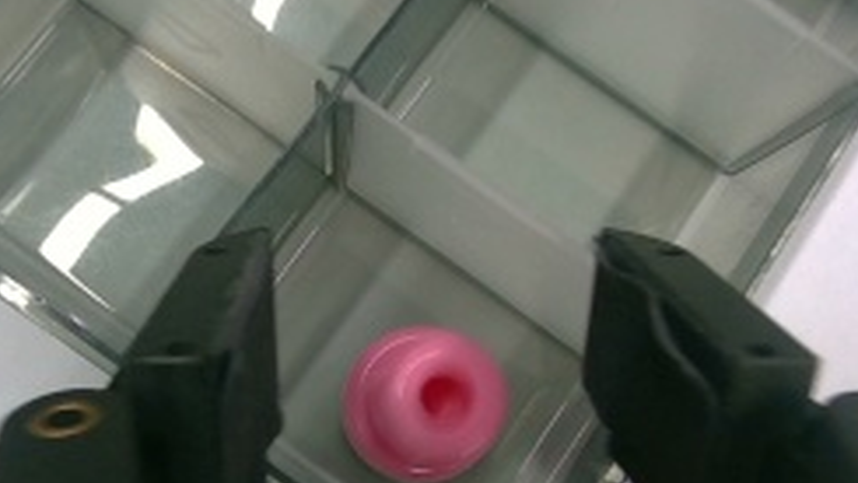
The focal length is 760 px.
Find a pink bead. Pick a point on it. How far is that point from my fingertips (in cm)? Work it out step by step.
Where the fingertips would meet: pixel (451, 365), depth ≈ 11.2 cm
Pink bead: pixel (425, 386), depth ≈ 12.1 cm
Forward = object depth - fingertip depth = 12.1 - 11.2 = 0.9 cm
Right of the fingertips ≈ -0.3 cm
Down from the fingertips ≈ 0.4 cm
Straight-line distance = √(forward² + right² + down²) = √(0.9² + (-0.3)² + 0.4²) = 1.0 cm
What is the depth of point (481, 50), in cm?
15.1
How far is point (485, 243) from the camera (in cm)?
12.4
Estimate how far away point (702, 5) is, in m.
0.118
